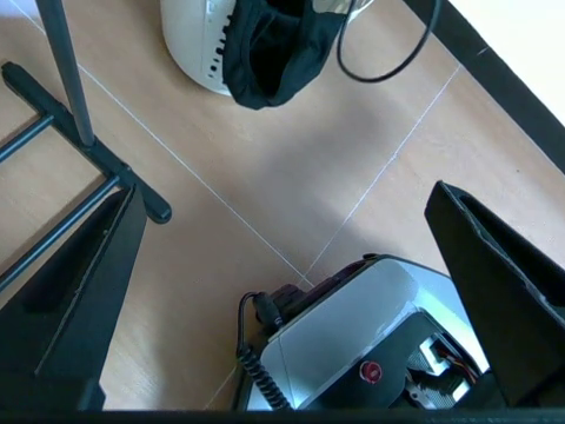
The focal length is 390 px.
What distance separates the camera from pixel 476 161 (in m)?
1.076

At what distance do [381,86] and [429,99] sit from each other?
5.82 inches

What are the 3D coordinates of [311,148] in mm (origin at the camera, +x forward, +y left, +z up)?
(906, -64, 147)

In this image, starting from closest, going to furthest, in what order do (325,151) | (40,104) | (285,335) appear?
(285,335), (40,104), (325,151)

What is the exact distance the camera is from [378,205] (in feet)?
3.058

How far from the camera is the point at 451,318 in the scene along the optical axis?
0.667m

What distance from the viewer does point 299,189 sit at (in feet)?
2.853

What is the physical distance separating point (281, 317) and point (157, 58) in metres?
0.612

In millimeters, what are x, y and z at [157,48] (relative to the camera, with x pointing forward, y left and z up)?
(828, 276, 357)

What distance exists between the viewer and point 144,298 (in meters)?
0.704

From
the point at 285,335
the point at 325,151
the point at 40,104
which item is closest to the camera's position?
the point at 285,335

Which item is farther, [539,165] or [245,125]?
[539,165]

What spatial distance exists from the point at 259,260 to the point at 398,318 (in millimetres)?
298

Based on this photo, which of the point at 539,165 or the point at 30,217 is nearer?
the point at 30,217

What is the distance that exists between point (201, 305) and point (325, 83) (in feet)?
1.995

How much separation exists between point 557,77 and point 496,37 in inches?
7.54

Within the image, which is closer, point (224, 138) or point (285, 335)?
point (285, 335)

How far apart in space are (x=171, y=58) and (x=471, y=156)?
0.813m

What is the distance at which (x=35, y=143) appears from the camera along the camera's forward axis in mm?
696

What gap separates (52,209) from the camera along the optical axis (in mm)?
682

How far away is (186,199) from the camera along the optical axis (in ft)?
2.534

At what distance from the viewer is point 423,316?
64.8 cm

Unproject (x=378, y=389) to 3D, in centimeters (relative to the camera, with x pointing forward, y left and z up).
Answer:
(57.8, -14.0, -26.2)
